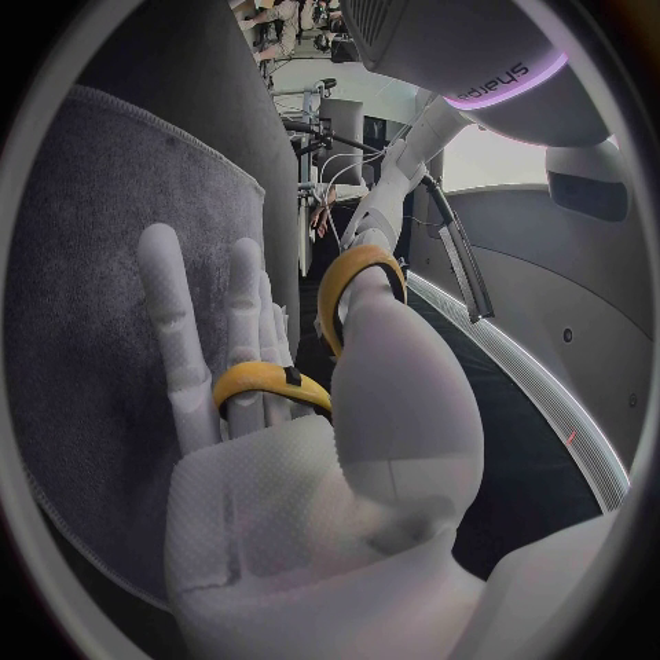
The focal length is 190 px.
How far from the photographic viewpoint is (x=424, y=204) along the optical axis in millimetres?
2071

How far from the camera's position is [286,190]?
0.434m

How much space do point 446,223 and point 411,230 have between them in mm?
2123

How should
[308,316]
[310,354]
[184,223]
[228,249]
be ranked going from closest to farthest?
[184,223] < [228,249] < [310,354] < [308,316]

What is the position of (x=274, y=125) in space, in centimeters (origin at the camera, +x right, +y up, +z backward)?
(-10.2, 32.7, -27.8)

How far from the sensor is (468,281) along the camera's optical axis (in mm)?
610

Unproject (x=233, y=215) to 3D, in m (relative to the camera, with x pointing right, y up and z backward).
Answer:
(-0.103, 0.102, -0.178)

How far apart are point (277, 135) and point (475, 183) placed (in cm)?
188.8

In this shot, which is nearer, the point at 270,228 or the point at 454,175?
the point at 270,228

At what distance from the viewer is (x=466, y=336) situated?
5.028ft

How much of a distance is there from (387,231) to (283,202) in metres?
0.260

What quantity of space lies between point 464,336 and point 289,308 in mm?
1812

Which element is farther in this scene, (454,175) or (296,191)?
(454,175)

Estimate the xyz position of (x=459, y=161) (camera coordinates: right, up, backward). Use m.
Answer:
(1.377, 1.374, -1.296)

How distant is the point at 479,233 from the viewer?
125.3cm

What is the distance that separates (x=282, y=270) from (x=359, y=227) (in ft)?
0.684

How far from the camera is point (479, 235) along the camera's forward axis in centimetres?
125.8

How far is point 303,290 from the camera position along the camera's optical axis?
226.2cm

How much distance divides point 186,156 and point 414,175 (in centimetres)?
51.4

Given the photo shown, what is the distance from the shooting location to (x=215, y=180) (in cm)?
13.5

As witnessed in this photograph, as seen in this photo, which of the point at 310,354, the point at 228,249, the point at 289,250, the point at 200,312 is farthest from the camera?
the point at 310,354

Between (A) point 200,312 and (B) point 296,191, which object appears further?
(B) point 296,191

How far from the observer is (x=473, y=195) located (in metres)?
1.236
